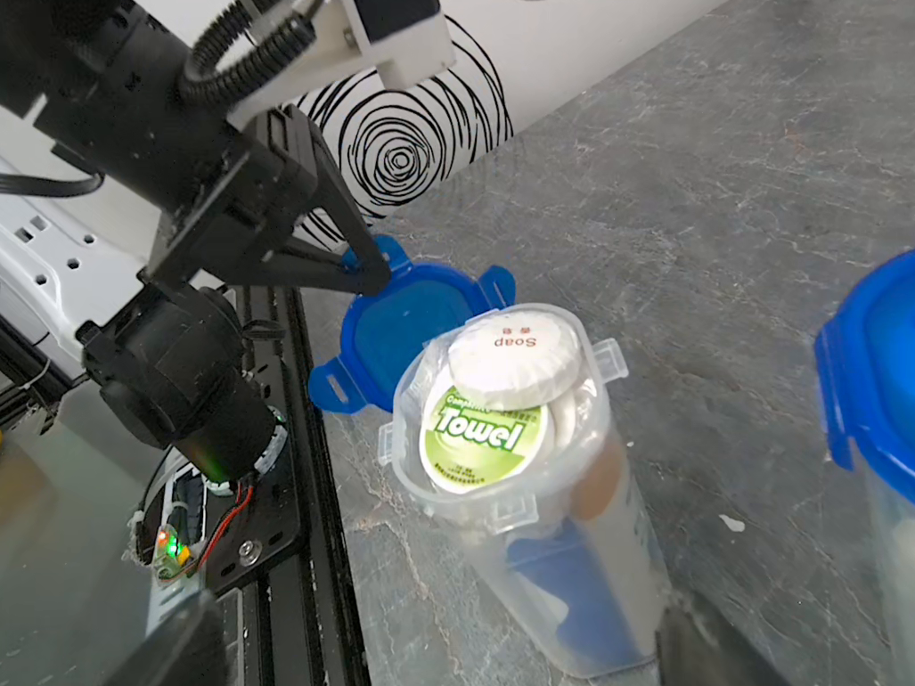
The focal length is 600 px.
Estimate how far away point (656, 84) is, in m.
0.62
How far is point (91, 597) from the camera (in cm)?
42.4
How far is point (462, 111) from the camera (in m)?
0.73
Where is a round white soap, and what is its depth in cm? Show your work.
Pixel: (513, 356)
Endpoints: (451, 375), (580, 343)
Size in pixels = sqrt((580 - 451)^2 + (375 - 343)^2) = 133 px
True size: about 4.5 cm
Distance = focal length * true size / size in pixels = 600 * 4.5 / 133 = 20.3 cm
